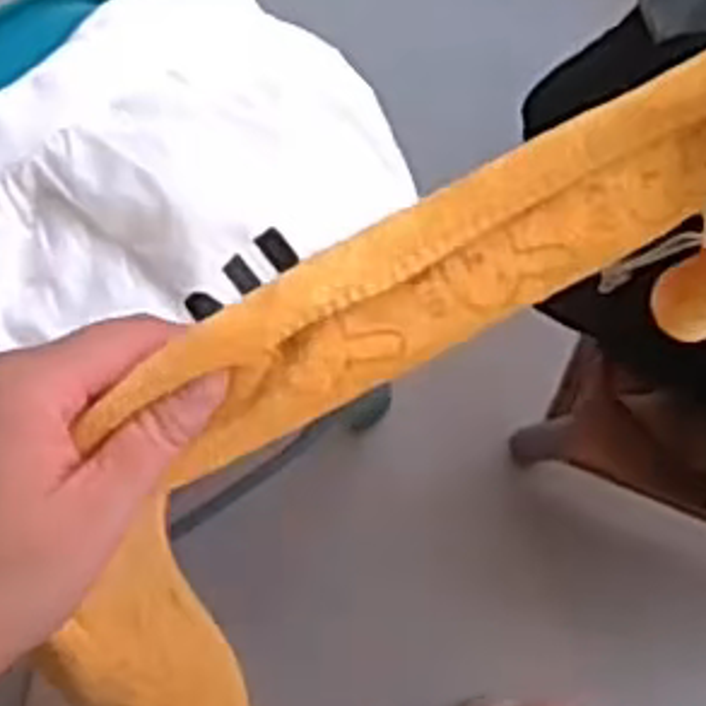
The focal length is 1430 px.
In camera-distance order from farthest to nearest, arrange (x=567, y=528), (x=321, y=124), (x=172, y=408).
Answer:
1. (x=567, y=528)
2. (x=321, y=124)
3. (x=172, y=408)

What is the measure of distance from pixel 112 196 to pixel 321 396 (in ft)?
1.244

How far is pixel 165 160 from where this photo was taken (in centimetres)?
81.0

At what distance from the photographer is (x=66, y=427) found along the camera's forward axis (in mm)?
438

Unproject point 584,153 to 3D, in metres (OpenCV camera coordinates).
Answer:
(0.072, -0.062, 0.455)

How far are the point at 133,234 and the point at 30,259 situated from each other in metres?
0.061

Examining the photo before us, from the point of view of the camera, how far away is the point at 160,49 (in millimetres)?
845

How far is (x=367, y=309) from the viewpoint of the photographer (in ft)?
1.495

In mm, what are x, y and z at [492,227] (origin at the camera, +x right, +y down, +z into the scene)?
(44, -39, 459)

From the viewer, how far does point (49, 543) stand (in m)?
0.430

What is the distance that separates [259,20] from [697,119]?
0.454 m

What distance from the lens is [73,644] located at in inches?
20.04

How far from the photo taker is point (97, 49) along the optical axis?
0.848m

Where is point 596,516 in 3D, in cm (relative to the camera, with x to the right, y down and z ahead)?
(22.0, 14.9, 128.7)

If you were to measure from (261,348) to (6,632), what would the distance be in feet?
0.380

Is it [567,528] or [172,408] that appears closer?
[172,408]

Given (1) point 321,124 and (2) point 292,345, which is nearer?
(2) point 292,345

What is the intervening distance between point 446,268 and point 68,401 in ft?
0.412

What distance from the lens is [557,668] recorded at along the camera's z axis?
1.312 metres

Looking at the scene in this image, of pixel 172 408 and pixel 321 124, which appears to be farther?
pixel 321 124

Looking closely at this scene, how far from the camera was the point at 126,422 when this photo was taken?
1.448 ft

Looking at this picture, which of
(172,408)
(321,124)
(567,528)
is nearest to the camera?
(172,408)

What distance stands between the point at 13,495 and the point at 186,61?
46.2 cm
